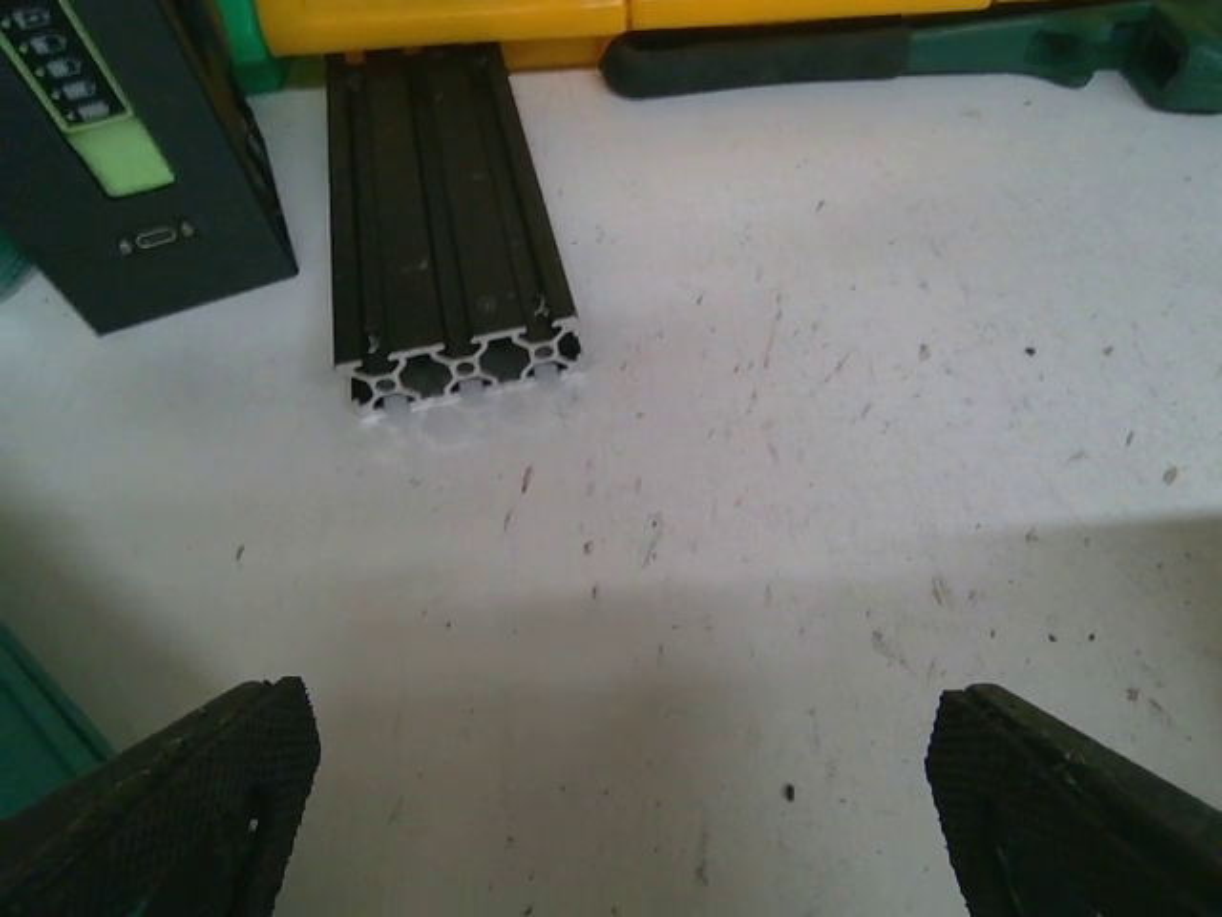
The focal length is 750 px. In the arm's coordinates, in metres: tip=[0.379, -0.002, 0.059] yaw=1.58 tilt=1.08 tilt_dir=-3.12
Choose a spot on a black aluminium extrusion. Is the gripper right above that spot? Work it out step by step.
Black aluminium extrusion: at (451, 297)
Spot straight below the gripper: (642, 813)
Error right in the image ≈ -0.046 m
Error up in the image ≈ 0.117 m
Image right, in the arm's axes = (cos(yaw), sin(yaw)) = (cos(1.58), sin(1.58)) = (-0.009, 1.000)
Image up, in the arm's axes = (-sin(yaw), cos(yaw)) = (-1.000, -0.009)
Move = error right * image right + error up * image up = -0.046 * (-0.009, 1.000) + 0.117 * (-1.000, -0.009) = (-0.117, -0.047) m
Goal = tip + move = (0.379, -0.002) + (-0.117, -0.047) = (0.262, -0.049) m
Distance to move = sqrt((-0.117)^2 + (-0.047)^2) = 0.126 m
Lined up (within 0.02 m)? 0.126 >= 0.02, so no
